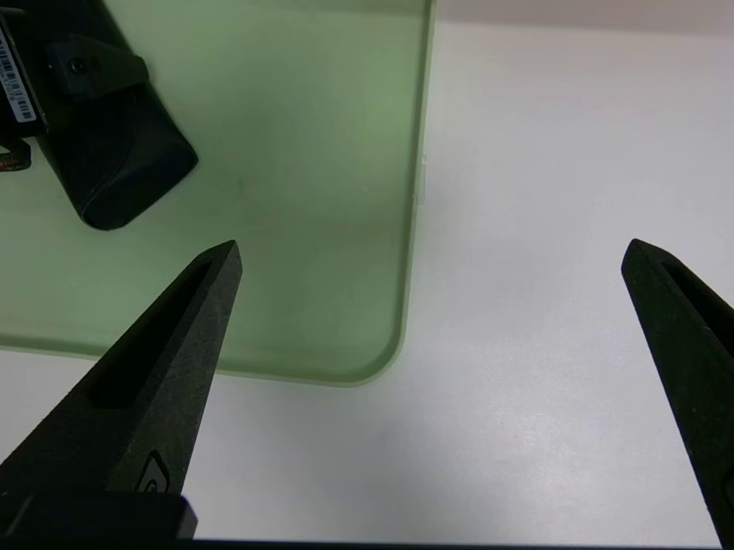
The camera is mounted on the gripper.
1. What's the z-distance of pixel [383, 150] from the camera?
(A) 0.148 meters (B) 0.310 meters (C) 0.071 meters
(B)
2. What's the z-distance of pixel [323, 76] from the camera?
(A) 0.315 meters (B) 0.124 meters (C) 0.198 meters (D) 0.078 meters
(A)
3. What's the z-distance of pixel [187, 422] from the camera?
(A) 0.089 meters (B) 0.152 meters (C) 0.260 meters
(A)
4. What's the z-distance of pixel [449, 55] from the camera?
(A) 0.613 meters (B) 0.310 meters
(B)
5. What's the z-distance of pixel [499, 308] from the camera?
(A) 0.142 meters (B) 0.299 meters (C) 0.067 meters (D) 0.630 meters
(B)
